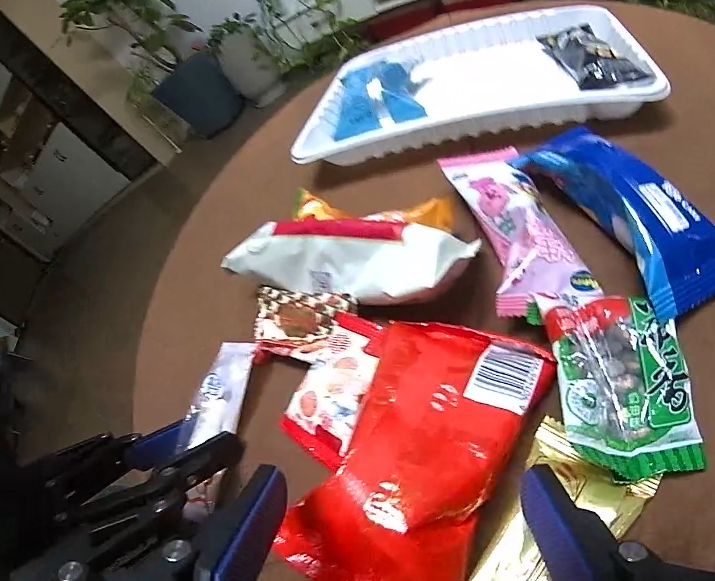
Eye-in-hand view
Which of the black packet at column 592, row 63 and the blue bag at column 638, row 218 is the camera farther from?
Looks like the black packet.

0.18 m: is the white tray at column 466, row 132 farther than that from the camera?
Yes

